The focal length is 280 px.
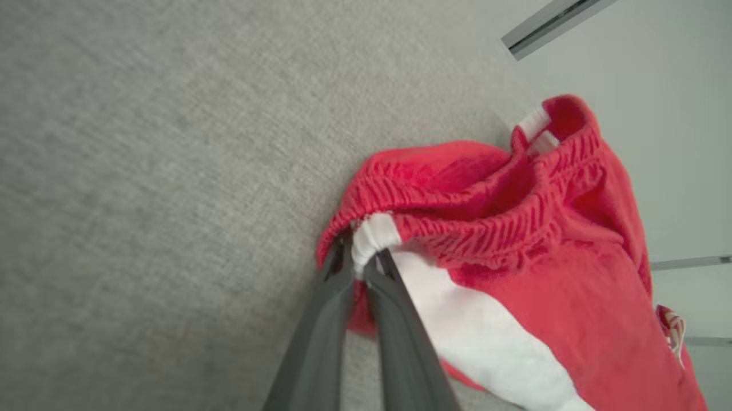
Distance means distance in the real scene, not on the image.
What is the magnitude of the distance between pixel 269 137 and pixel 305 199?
0.94 inches

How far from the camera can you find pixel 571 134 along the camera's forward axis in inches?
6.14

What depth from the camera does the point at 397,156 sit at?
0.119m

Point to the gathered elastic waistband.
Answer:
(485, 228)

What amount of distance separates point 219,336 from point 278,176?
51 millimetres

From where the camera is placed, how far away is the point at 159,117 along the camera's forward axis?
0.252 feet

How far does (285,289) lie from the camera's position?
0.089m

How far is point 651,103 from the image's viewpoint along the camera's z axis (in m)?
0.589

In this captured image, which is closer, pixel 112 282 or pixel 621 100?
pixel 112 282

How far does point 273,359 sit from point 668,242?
1.351m

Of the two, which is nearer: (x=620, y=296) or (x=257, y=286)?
(x=257, y=286)

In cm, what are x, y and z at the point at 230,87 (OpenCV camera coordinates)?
(-4.4, -4.2, 9.0)

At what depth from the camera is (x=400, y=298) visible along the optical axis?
74mm

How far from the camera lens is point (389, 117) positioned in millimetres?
131

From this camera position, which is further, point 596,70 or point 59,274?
point 596,70

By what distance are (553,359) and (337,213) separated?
12.5 cm

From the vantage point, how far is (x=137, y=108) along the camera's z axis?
0.243 feet

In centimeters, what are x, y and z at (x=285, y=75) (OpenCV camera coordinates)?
(-3.0, -5.2, 10.2)
